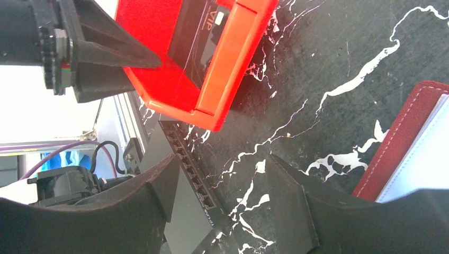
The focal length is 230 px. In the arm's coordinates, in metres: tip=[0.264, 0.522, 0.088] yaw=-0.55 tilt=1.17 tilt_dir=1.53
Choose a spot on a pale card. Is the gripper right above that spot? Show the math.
Pale card: at (424, 159)
Going straight down, the gripper lands at: (280, 154)
Gap right in the image ≈ 0.095 m
Gap up in the image ≈ 0.001 m
Image right, in the arm's axes = (cos(yaw), sin(yaw)) = (cos(-0.55), sin(-0.55)) = (0.853, -0.523)
Image up, in the arm's axes = (-sin(yaw), cos(yaw)) = (0.523, 0.853)
Move = gap right × image right + gap up × image up = 0.095 × (0.853, -0.523) + 0.001 × (0.523, 0.853) = (0.082, -0.049) m
Goal = tip + move = (0.264, 0.522) + (0.082, -0.049) = (0.346, 0.473) m
Length of the move = √(0.082² + (-0.049)²) = 0.096 m
Lined up (within 0.02 m)? 0.096 ≥ 0.02, so no
